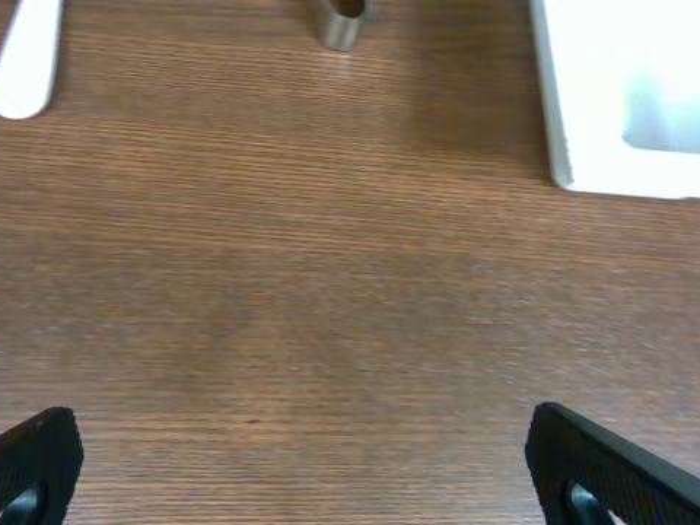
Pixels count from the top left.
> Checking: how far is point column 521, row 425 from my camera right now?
About 179 mm from the camera.
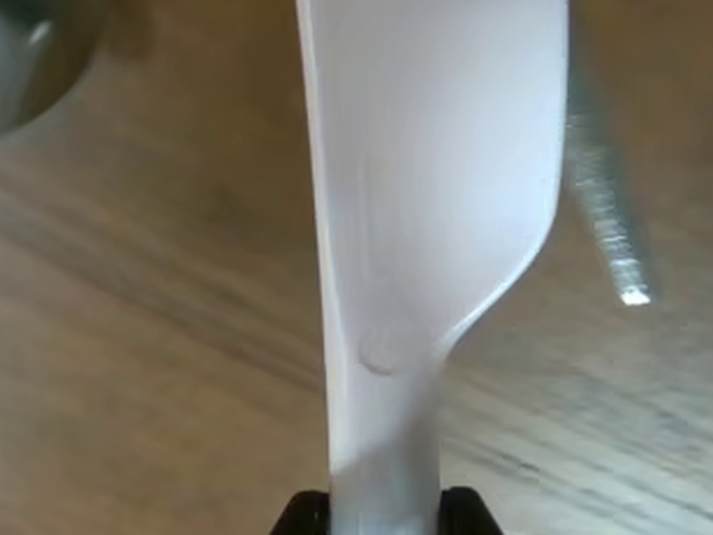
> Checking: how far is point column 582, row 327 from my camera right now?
About 156 mm from the camera.
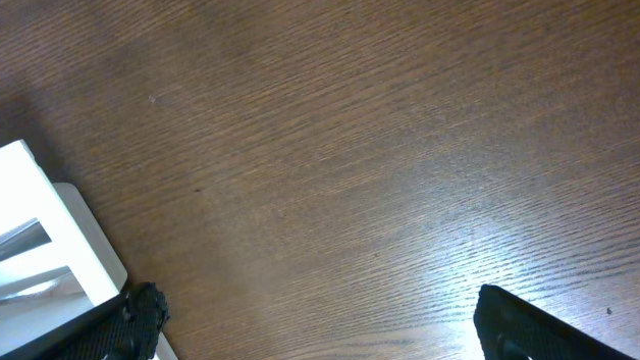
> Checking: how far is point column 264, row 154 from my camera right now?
About 222 mm from the camera.
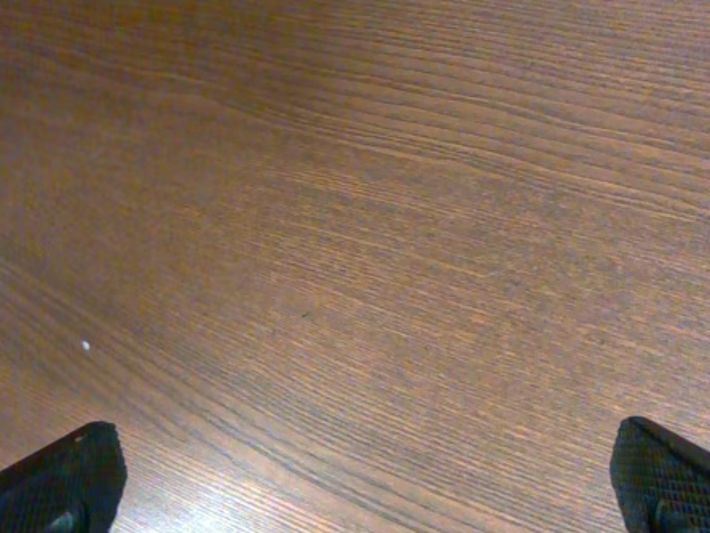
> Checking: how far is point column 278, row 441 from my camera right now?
About 254 mm from the camera.
